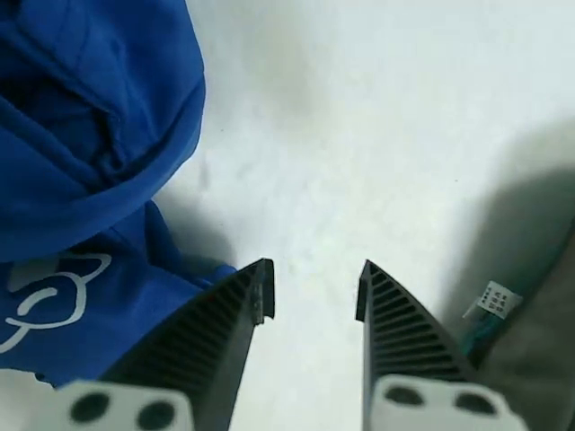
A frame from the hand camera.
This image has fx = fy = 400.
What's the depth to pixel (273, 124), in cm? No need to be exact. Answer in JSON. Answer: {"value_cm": 16}
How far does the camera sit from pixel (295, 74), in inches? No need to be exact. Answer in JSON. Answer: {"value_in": 6}
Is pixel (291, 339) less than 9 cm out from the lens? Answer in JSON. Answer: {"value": false}
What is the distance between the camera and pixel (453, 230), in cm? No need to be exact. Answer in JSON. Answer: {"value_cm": 18}
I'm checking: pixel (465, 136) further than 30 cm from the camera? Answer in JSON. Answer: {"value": false}
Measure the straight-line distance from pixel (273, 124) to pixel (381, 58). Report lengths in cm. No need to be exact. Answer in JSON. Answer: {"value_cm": 5}
